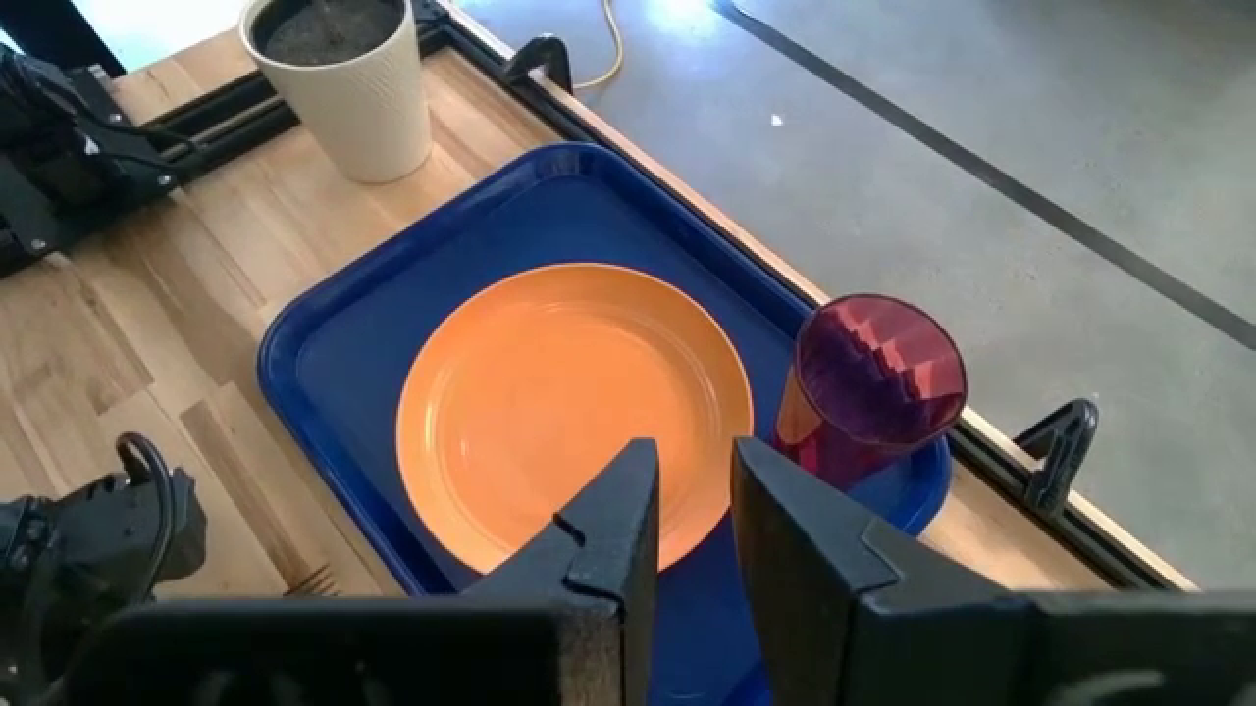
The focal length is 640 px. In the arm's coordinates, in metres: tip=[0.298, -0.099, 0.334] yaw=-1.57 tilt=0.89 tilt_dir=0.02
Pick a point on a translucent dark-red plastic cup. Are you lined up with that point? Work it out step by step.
Translucent dark-red plastic cup: pixel (874, 395)
Going straight down, the gripper lands at: (666, 656)
Offset right in the image ≈ 0.106 m
Offset up in the image ≈ 0.110 m
Image right, in the arm's axes = (cos(yaw), sin(yaw)) = (cos(-1.57), sin(-1.57)) = (0.001, -1.000)
Image up, in the arm's axes = (-sin(yaw), cos(yaw)) = (1.000, 0.001)
Move = offset right × image right + offset up × image up = 0.106 × (0.001, -1.000) + 0.110 × (1.000, 0.001) = (0.110, -0.106) m
Target = tip + move = (0.298, -0.099) + (0.110, -0.106) = (0.408, -0.205) m
Length of the move = √(0.110² + (-0.106)²) = 0.153 m
Lined up (within 0.02 m)? 0.153 ≥ 0.02, so no
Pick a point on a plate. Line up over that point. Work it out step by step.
Plate: pixel (577, 361)
Going straight down, the gripper lands at: (666, 656)
Offset right in the image ≈ -0.066 m
Offset up in the image ≈ 0.209 m
Image right, in the arm's axes = (cos(yaw), sin(yaw)) = (cos(-1.57), sin(-1.57)) = (0.001, -1.000)
Image up, in the arm's axes = (-sin(yaw), cos(yaw)) = (1.000, 0.001)
Move = offset right × image right + offset up × image up = -0.066 × (0.001, -1.000) + 0.209 × (1.000, 0.001) = (0.209, 0.066) m
Target = tip + move = (0.298, -0.099) + (0.209, 0.066) = (0.507, -0.033) m
Length of the move = √(0.209² + 0.066²) = 0.219 m
Lined up before the move (within 0.02 m)? 0.219 ≥ 0.02, so no
